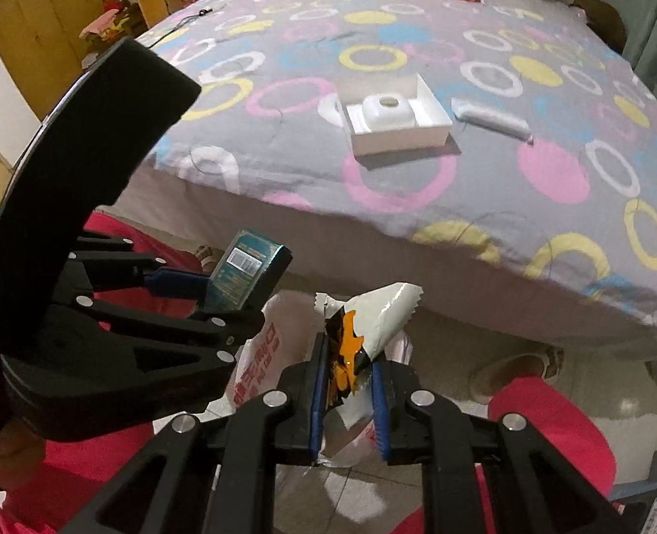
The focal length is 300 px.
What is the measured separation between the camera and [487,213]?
232mm

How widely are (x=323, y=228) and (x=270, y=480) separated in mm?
257

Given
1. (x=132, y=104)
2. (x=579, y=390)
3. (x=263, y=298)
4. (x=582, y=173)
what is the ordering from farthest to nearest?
(x=579, y=390)
(x=582, y=173)
(x=263, y=298)
(x=132, y=104)

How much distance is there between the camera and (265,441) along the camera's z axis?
0.061 meters

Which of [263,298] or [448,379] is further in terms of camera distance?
[448,379]

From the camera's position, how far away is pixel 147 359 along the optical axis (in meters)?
0.079

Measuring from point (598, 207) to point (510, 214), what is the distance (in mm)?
126

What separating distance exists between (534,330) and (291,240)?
361 mm

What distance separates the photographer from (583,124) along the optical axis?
279 mm

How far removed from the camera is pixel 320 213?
0.882 feet

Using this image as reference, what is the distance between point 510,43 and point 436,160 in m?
0.473

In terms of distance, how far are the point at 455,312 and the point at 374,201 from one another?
24.5cm

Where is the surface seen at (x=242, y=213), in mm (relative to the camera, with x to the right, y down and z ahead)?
(-100, -62, 334)

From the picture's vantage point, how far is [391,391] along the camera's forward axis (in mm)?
80

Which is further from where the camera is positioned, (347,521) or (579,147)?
(347,521)

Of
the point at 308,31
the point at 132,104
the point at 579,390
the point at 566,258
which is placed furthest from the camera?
the point at 579,390

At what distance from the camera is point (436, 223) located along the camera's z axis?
24.3 centimetres

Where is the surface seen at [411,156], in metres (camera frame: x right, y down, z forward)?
(0.076, -0.103, 0.259)

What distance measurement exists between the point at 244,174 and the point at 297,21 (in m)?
0.465

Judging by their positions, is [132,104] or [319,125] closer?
[132,104]

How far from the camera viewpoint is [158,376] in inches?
2.85

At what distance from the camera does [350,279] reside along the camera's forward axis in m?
0.430

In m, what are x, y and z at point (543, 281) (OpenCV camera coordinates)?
(0.199, 0.013, 0.226)
